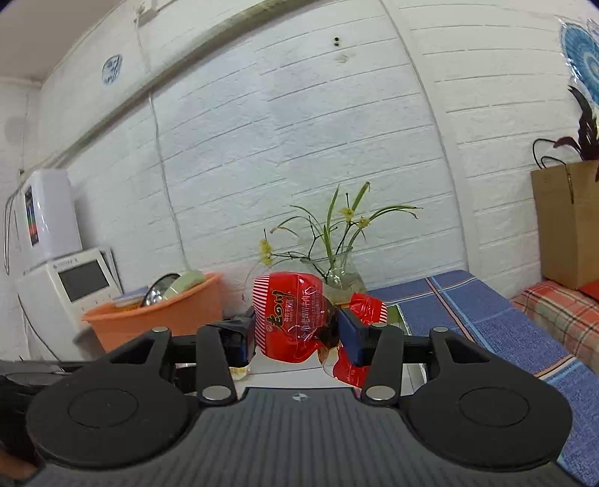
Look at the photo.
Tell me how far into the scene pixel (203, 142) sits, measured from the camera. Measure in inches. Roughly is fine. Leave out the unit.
25

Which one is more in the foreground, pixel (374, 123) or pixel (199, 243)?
pixel (374, 123)

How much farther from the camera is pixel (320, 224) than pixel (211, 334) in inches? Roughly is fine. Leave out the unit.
20

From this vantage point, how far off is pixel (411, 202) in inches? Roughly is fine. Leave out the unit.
22

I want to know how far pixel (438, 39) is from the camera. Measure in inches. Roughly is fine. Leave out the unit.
18

